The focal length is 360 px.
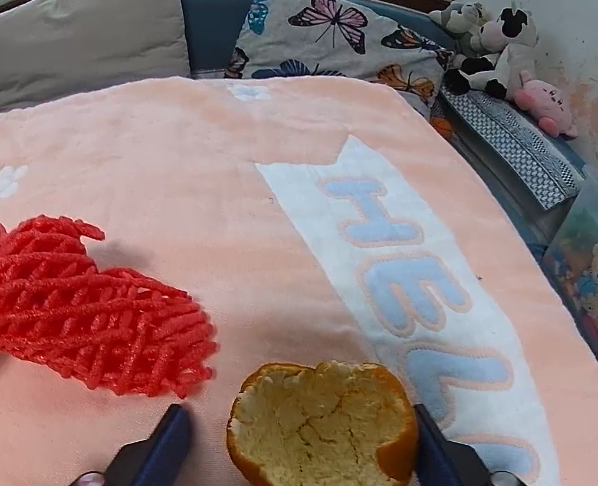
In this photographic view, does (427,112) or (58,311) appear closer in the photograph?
(58,311)

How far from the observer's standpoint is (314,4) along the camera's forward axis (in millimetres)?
818

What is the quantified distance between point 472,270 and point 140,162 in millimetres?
207

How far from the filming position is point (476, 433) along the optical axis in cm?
12.0

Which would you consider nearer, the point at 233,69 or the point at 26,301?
the point at 26,301

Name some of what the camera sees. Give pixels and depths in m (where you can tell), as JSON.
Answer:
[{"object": "pink blanket", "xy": [154, 163], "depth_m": 0.211}, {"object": "red foam net", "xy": [89, 311]}, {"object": "orange peel", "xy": [322, 437], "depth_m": 0.091}]

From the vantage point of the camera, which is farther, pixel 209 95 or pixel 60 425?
pixel 209 95

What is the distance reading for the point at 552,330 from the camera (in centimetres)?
16.4

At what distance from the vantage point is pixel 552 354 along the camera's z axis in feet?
0.503

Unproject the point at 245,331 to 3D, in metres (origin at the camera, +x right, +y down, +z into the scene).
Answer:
(-0.021, 0.035, 0.139)

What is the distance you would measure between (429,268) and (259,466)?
0.134m

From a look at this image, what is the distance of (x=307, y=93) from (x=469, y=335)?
0.250 m

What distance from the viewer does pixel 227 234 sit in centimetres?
17.5

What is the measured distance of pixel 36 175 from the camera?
0.198 metres

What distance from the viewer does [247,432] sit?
91 millimetres

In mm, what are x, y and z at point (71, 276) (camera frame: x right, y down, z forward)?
(-72, 7, 99)

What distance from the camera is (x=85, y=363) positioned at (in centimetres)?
9.7

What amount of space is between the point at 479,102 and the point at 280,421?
112.0 centimetres
